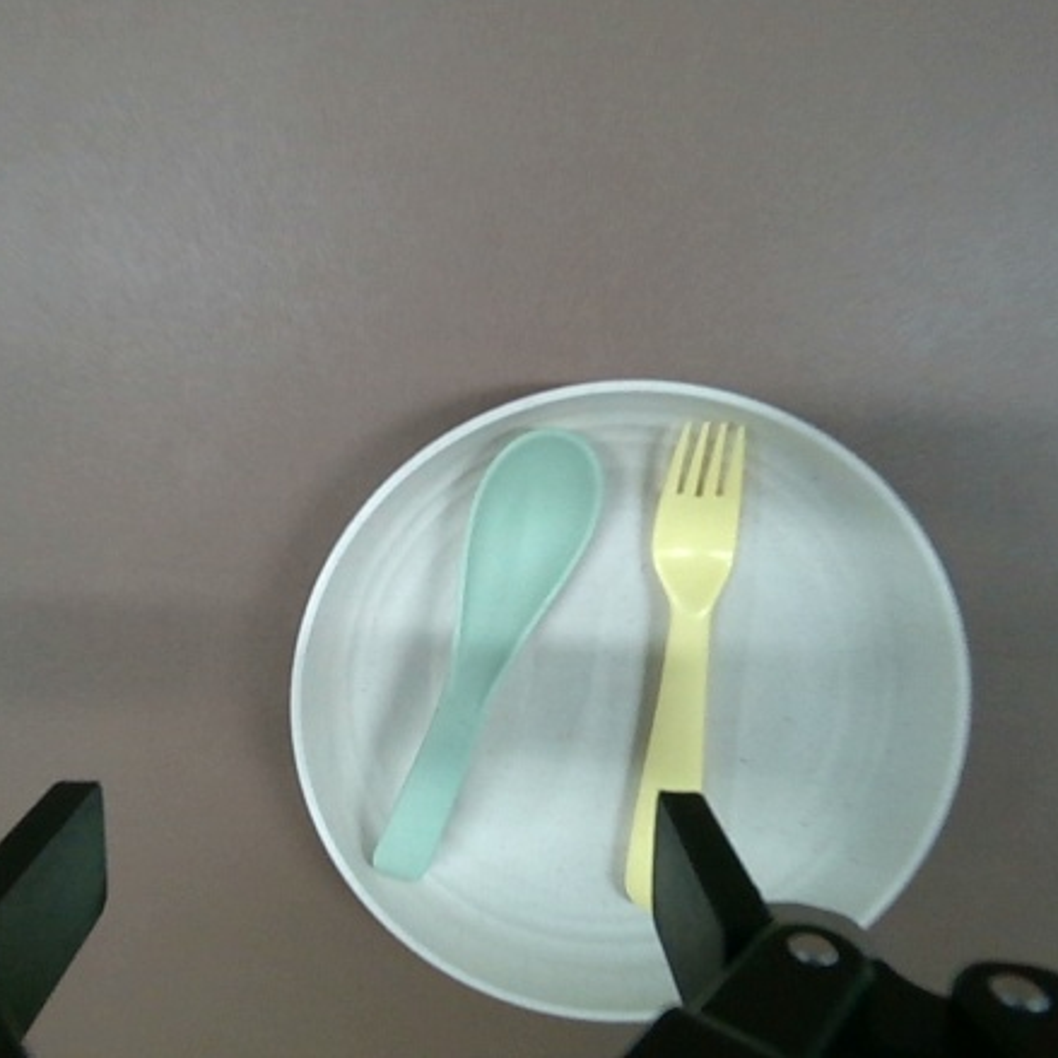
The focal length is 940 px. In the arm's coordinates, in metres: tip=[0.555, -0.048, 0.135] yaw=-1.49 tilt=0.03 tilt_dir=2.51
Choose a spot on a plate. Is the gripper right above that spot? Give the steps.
Plate: at (835, 738)
Where the gripper would land: (416, 636)
Gap right in the image: about 0.136 m
Gap up in the image: about -0.036 m
Image right, in the arm's axes = (cos(yaw), sin(yaw)) = (cos(-1.49), sin(-1.49)) = (0.081, -0.997)
Image up, in the arm's axes = (-sin(yaw), cos(yaw)) = (0.997, 0.081)
Move = gap right * image right + gap up * image up = 0.136 * (0.081, -0.997) + (-0.036) * (0.997, 0.081) = (-0.025, -0.139) m
Goal = tip + move = (0.555, -0.048) + (-0.025, -0.139) = (0.530, -0.187) m
Length of the move = sqrt((-0.025)^2 + (-0.139)^2) = 0.141 m
Lined up (within 0.02 m)? 0.141 >= 0.02, so no
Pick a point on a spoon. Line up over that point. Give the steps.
Spoon: at (541, 490)
Where the gripper would land: (416, 636)
Gap right in the image: about 0.040 m
Gap up in the image: about 0.047 m
Image right, in the arm's axes = (cos(yaw), sin(yaw)) = (cos(-1.49), sin(-1.49)) = (0.081, -0.997)
Image up, in the arm's axes = (-sin(yaw), cos(yaw)) = (0.997, 0.081)
Move = gap right * image right + gap up * image up = 0.040 * (0.081, -0.997) + 0.047 * (0.997, 0.081) = (0.050, -0.036) m
Goal = tip + move = (0.555, -0.048) + (0.050, -0.036) = (0.605, -0.084) m
Length of the move = sqrt(0.050^2 + (-0.036)^2) = 0.062 m
Lined up before moving (within 0.02 m)? 0.062 >= 0.02, so no
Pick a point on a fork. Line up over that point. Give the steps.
Fork: at (697, 509)
Where the gripper would land: (416, 636)
Gap right in the image: about 0.088 m
Gap up in the image: about 0.040 m
Image right, in the arm's axes = (cos(yaw), sin(yaw)) = (cos(-1.49), sin(-1.49)) = (0.081, -0.997)
Image up, in the arm's axes = (-sin(yaw), cos(yaw)) = (0.997, 0.081)
Move = gap right * image right + gap up * image up = 0.088 * (0.081, -0.997) + 0.040 * (0.997, 0.081) = (0.047, -0.084) m
Goal = tip + move = (0.555, -0.048) + (0.047, -0.084) = (0.602, -0.132) m
Length of the move = sqrt(0.047^2 + (-0.084)^2) = 0.096 m
Lined up before moving (within 0.02 m)? 0.096 >= 0.02, so no
